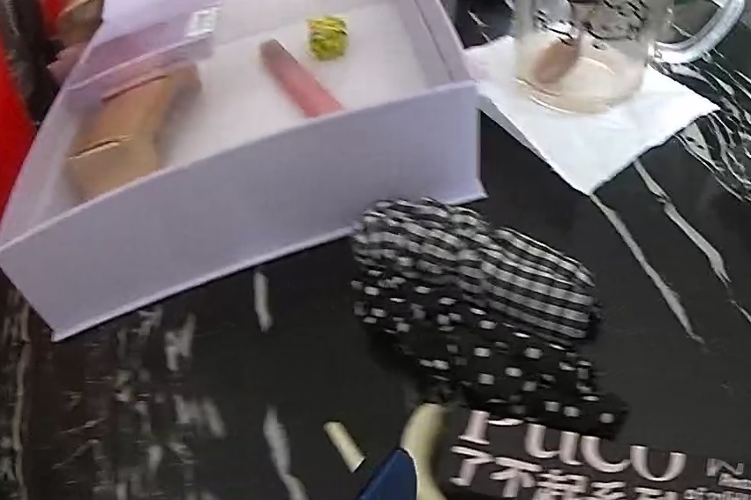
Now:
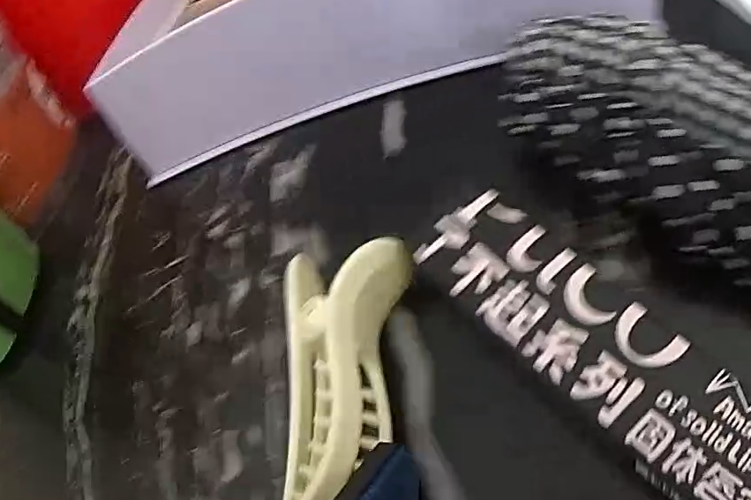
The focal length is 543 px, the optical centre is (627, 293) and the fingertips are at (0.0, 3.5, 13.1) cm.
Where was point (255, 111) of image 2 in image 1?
[140, 281]
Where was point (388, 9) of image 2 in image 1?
[251, 199]
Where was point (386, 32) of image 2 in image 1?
[250, 218]
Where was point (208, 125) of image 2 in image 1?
[102, 293]
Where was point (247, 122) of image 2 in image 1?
[135, 290]
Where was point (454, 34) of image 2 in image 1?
[308, 216]
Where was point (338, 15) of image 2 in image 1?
[208, 205]
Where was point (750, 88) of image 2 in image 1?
[553, 269]
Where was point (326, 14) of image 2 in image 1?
[198, 204]
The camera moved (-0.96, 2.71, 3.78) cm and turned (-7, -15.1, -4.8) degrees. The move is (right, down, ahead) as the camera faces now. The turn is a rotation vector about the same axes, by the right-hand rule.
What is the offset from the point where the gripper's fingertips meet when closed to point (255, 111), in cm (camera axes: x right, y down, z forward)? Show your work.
In image 1: (140, 281)
Lens distortion: too large to triangulate
Estimated depth ≈ 15.8 cm
Right of the camera ≈ -13.8 cm
Down from the camera ≈ -6.8 cm
From the fingertips = (right, down, depth) - fingertips = (-13.8, -6.8, 15.8) - (0.0, 3.5, 13.1) = (-13.8, -10.3, 2.7) cm
Would the fingertips close on that exact spot? no
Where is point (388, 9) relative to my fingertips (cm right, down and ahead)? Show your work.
In image 1: (251, 199)
Lens distortion: too large to triangulate
Estimated depth ≈ 14.7 cm
Right of the camera ≈ -7.8 cm
Down from the camera ≈ -9.3 cm
From the fingertips = (right, down, depth) - fingertips = (-7.8, -9.3, 14.7) - (0.0, 3.5, 13.1) = (-7.8, -12.8, 1.6) cm
Would the fingertips close on that exact spot? no
